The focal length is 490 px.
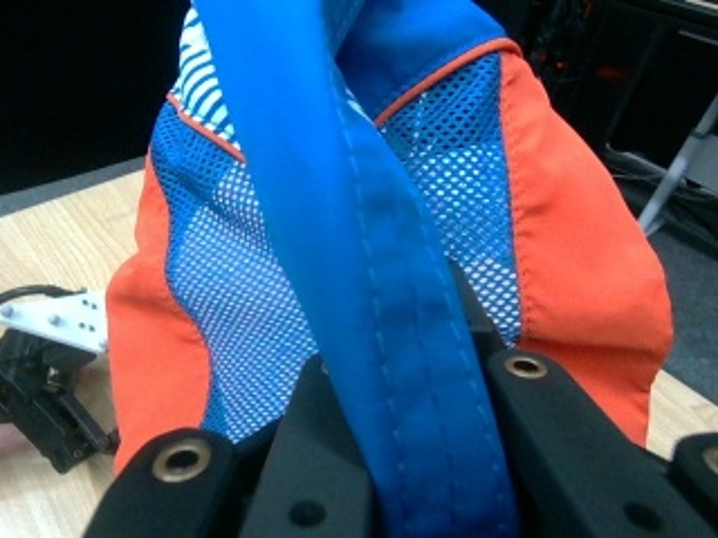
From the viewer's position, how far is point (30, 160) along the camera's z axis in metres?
1.545

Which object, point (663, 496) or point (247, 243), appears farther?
point (247, 243)

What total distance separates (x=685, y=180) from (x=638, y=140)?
22.9 centimetres

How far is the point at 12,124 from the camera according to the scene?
1.450 metres

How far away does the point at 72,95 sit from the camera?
1.510m

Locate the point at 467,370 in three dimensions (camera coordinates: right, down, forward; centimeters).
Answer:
(1.4, 1.4, 6.5)

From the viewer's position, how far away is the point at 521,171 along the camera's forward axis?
0.364 ft

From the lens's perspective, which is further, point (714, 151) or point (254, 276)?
point (714, 151)

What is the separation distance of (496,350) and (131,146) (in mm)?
1903

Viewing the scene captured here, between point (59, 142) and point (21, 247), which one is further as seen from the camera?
point (59, 142)

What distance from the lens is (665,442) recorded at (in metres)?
0.445

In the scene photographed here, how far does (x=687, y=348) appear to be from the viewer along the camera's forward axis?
1326 mm

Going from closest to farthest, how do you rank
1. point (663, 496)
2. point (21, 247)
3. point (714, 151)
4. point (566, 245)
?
point (663, 496) < point (566, 245) < point (21, 247) < point (714, 151)

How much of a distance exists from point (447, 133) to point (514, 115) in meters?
0.016

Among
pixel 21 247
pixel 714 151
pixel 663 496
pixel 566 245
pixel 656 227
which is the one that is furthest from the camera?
pixel 656 227

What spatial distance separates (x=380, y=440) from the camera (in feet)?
0.198

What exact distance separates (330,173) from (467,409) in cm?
3.5

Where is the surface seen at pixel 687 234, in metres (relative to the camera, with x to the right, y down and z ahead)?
(1.161, -0.123, 1.718)

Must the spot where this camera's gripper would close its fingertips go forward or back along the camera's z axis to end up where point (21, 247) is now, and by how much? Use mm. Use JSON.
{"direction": "forward", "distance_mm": 454}

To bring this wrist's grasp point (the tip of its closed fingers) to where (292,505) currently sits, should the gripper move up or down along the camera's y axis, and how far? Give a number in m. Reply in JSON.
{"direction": "down", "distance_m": 0.019}

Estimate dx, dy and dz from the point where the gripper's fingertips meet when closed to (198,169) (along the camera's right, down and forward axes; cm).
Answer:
(-5.0, -3.2, 1.4)

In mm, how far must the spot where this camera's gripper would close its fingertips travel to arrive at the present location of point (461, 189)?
29

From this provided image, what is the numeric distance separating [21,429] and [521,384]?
1.253ft

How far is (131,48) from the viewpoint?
154.0 cm

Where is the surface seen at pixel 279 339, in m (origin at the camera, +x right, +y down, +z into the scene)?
(-0.019, 0.017, 0.119)

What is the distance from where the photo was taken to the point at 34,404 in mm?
332

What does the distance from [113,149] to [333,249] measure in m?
1.889
